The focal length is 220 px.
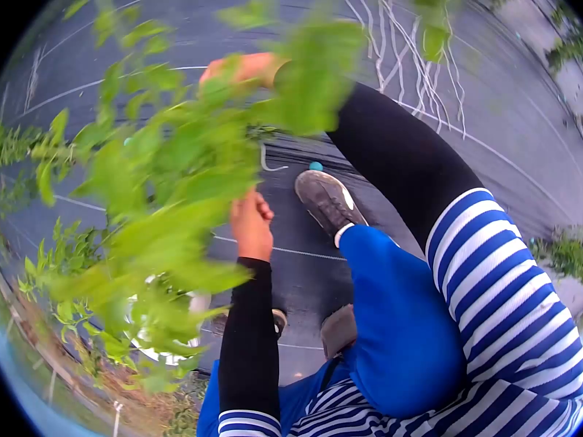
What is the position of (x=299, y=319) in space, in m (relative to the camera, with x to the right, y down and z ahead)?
(0.022, 0.332, 0.679)

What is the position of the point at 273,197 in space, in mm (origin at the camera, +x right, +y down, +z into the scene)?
(-48, -57, 605)

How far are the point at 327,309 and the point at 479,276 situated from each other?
0.632 m

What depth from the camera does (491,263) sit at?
0.106 m

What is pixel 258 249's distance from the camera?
0.353 meters

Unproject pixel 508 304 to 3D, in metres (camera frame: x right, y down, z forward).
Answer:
(0.143, 0.057, 0.086)

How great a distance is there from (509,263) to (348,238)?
237mm

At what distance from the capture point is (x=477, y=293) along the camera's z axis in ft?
0.359

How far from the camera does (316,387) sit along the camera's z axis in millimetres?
377

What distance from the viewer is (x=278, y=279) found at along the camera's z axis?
2.099 ft

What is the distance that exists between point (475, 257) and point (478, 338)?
0.201 feet

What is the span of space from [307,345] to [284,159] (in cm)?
64.1

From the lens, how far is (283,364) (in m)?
0.729

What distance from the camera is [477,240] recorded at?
119 mm

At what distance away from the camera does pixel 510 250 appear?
0.332 ft

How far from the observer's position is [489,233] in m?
0.114
